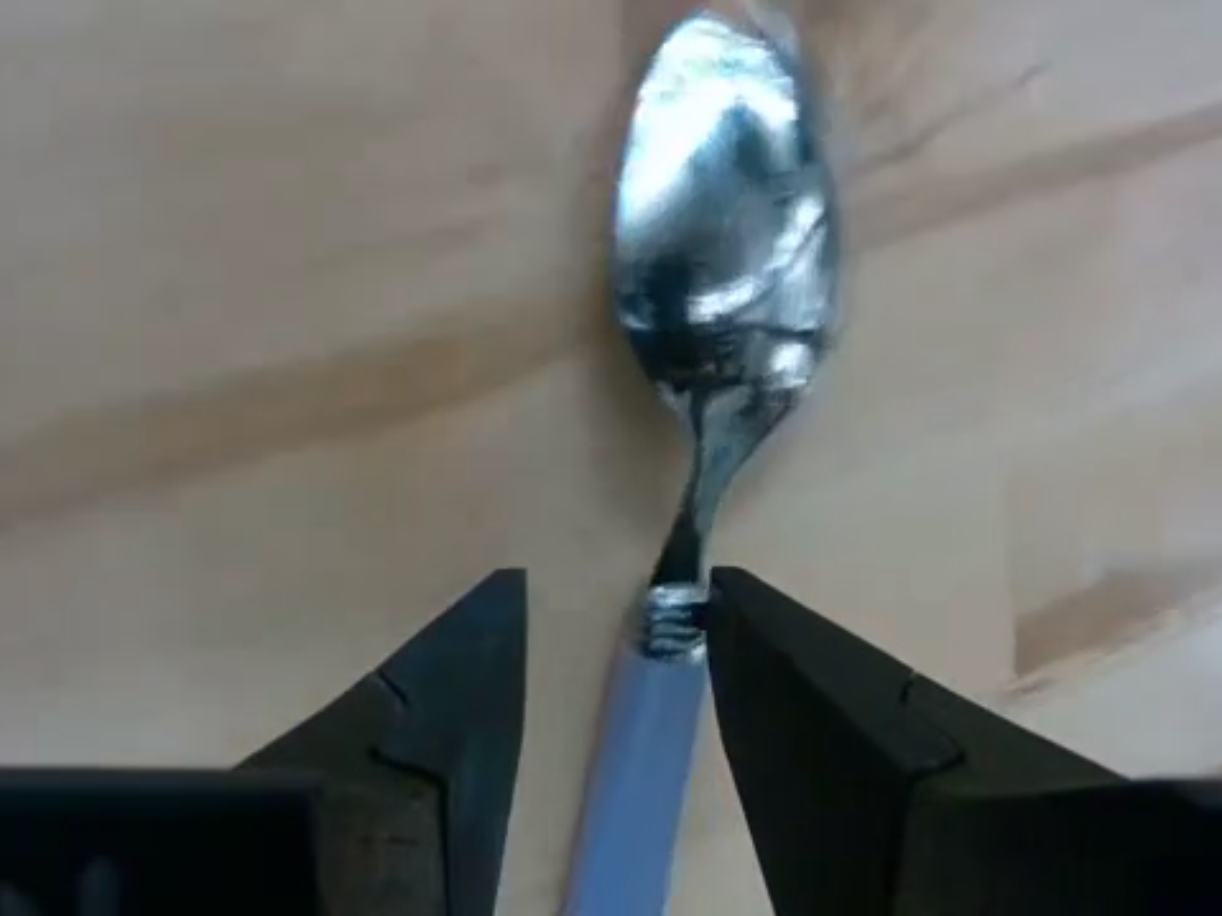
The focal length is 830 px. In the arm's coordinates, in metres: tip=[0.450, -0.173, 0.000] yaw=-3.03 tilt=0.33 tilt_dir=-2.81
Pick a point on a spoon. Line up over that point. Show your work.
Spoon: at (728, 218)
Spot straight below the gripper: (622, 600)
Gap right in the picture ≈ 0.011 m
Gap up in the picture ≈ 0.049 m
Picture right, in the arm's axes = (cos(yaw), sin(yaw)) = (cos(-3.03), sin(-3.03)) = (-0.994, -0.111)
Picture up, in the arm's axes = (-sin(yaw), cos(yaw)) = (0.111, -0.994)
Move = gap right · picture right + gap up · picture up = 0.011 · (-0.994, -0.111) + 0.049 · (0.111, -0.994) = (-0.005, -0.050) m
Goal = tip + move = (0.450, -0.173) + (-0.005, -0.050) = (0.445, -0.223) m
Length of the move = √((-0.005)² + (-0.050)²) = 0.050 m
Lined up already (within 0.02 m)? 0.050 ≥ 0.02, so no
